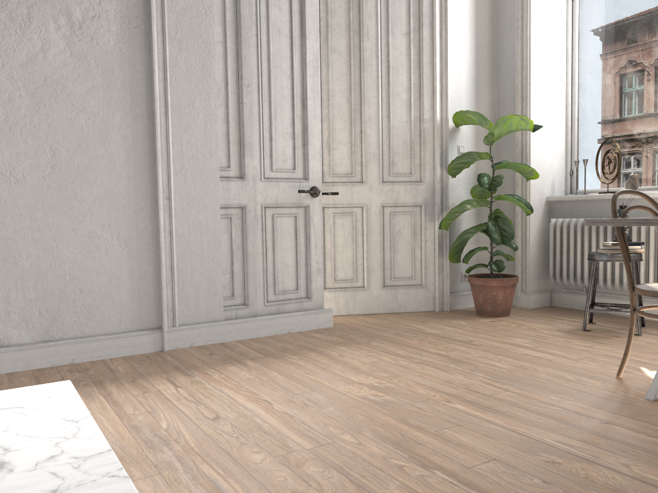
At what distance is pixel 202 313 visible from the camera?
144 inches

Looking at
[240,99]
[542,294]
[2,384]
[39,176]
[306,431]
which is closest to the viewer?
[306,431]

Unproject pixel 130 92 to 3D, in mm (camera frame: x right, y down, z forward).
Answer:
(-1178, -940, 3374)

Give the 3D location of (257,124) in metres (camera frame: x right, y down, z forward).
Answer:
(-0.48, -0.86, 3.84)

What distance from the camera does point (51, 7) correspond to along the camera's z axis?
313 centimetres

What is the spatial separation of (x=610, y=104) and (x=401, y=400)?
3453 mm

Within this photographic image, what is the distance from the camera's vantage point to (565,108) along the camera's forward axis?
4.94 m

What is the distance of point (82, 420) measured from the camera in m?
1.21

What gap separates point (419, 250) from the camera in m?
4.71

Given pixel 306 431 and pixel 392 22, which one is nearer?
pixel 306 431

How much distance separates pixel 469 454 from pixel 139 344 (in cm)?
222

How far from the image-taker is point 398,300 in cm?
469

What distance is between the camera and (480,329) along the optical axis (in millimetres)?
3973

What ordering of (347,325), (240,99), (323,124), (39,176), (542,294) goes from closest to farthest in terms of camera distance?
(39,176) → (240,99) → (347,325) → (323,124) → (542,294)

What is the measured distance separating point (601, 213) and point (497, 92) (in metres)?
1.37

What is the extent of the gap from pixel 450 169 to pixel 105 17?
2701mm

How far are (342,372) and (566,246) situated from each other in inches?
101

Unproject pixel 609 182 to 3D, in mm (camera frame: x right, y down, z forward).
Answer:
(2307, -566, 4686)

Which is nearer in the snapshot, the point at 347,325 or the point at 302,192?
the point at 302,192

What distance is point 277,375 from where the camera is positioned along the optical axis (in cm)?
292

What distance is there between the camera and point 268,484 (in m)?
1.74

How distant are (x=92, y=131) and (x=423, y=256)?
8.79 ft

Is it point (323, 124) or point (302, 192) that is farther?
point (323, 124)
